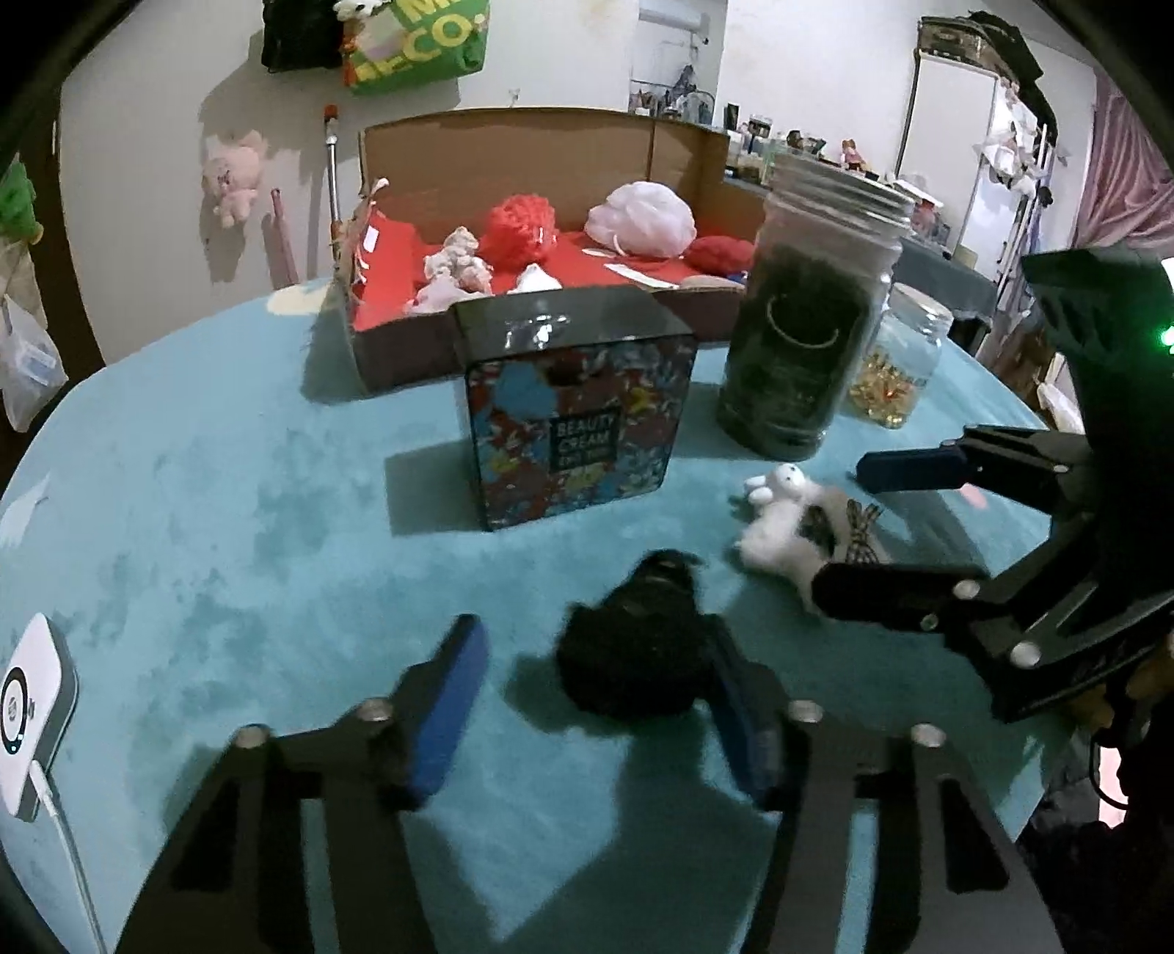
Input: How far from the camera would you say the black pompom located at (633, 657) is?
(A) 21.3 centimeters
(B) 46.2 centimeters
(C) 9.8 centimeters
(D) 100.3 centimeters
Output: (C)
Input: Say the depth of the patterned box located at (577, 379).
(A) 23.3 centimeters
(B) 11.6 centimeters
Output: (B)
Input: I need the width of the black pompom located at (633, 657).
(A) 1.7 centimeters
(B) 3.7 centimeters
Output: (B)
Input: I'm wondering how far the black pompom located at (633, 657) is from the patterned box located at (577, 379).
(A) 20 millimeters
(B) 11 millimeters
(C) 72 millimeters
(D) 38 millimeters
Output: (C)
